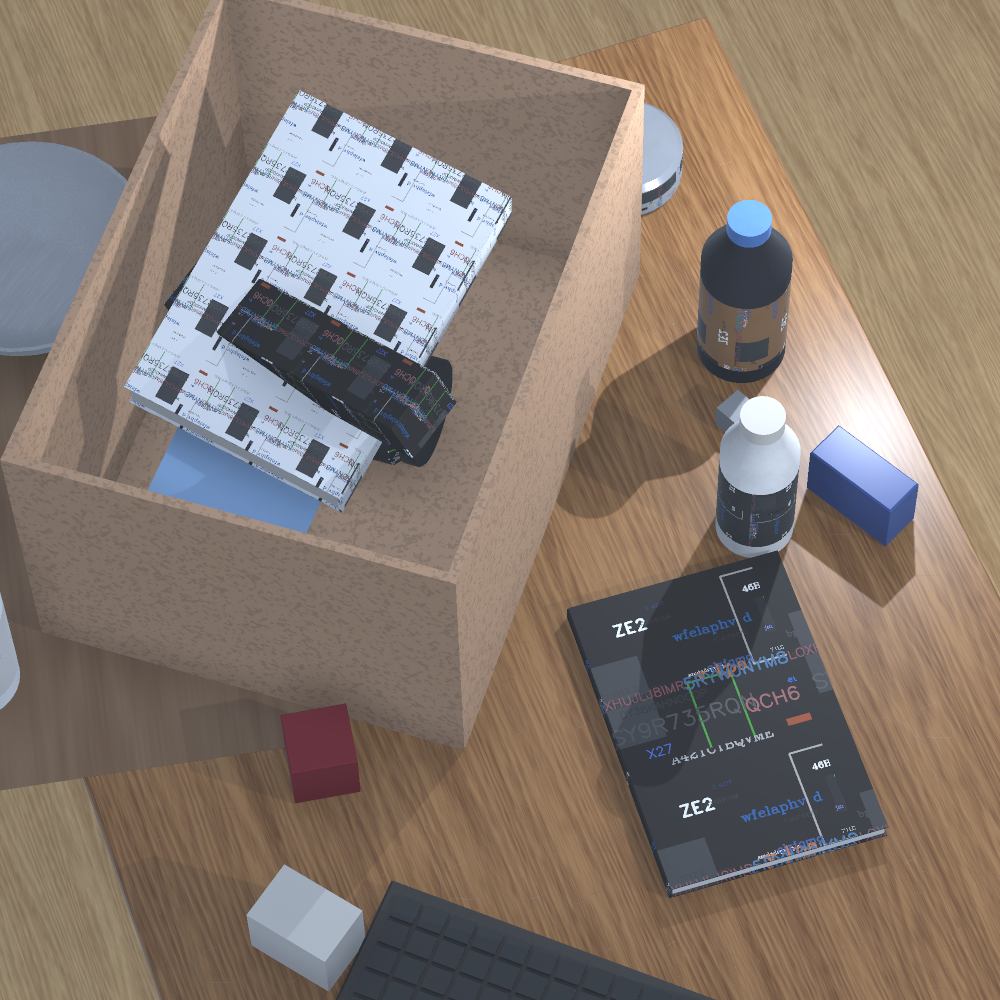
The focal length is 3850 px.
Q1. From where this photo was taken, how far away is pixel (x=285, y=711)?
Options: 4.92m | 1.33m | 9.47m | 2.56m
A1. 2.56m

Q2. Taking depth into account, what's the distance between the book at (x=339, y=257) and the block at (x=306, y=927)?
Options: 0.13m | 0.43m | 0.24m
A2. 0.43m

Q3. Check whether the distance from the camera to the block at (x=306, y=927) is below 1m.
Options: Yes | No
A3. No

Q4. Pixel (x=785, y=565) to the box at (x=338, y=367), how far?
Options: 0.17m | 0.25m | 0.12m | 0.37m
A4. 0.37m

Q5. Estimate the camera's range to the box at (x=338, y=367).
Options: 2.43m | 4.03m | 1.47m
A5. 2.43m

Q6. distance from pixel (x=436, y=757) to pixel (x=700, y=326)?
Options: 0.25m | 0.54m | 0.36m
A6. 0.36m

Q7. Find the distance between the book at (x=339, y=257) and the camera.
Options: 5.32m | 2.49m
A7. 2.49m

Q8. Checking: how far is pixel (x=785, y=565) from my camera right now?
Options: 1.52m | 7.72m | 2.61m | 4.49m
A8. 2.61m

